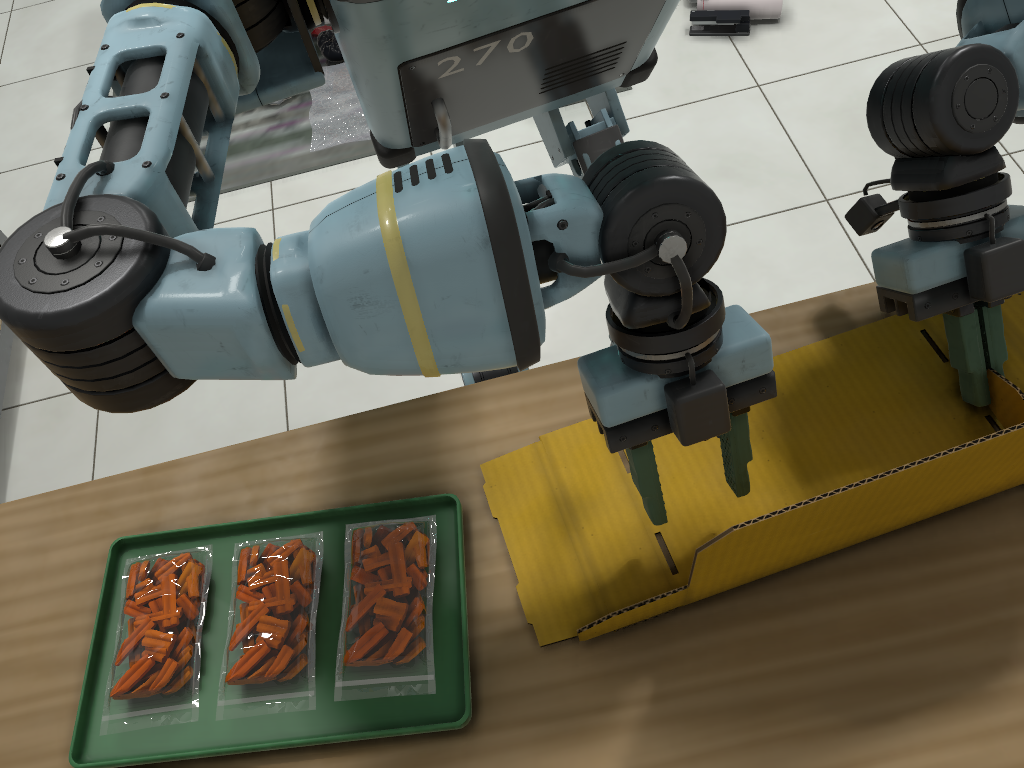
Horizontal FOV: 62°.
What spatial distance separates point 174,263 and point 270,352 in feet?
0.23

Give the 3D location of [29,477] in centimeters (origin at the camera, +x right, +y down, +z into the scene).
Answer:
(-97.1, 18.8, 172.5)

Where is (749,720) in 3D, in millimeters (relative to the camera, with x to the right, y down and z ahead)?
(153, 217, 552)

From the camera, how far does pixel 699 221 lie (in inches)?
17.50

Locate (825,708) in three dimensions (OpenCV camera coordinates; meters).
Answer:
(0.201, 0.208, 0.550)

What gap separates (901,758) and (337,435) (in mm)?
468

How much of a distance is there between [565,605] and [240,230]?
33.5 cm

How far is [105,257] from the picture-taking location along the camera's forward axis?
0.45 meters

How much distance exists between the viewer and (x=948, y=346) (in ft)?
2.09

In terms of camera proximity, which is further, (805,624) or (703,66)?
(703,66)

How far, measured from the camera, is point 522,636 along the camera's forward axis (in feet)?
1.98

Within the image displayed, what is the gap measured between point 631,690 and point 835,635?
0.14 metres

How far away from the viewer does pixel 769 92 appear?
6.668ft

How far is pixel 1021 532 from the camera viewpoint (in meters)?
0.59

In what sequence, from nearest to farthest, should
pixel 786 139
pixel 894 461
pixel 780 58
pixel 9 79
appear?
pixel 894 461, pixel 786 139, pixel 780 58, pixel 9 79

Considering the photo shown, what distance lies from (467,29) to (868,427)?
454 millimetres

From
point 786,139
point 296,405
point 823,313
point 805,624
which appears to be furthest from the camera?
point 786,139

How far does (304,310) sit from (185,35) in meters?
0.26

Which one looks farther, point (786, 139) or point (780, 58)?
point (780, 58)

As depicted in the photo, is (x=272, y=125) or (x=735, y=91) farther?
(x=272, y=125)

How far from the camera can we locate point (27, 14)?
106.28 inches

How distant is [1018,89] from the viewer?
1.815 ft

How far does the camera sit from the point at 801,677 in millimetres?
562
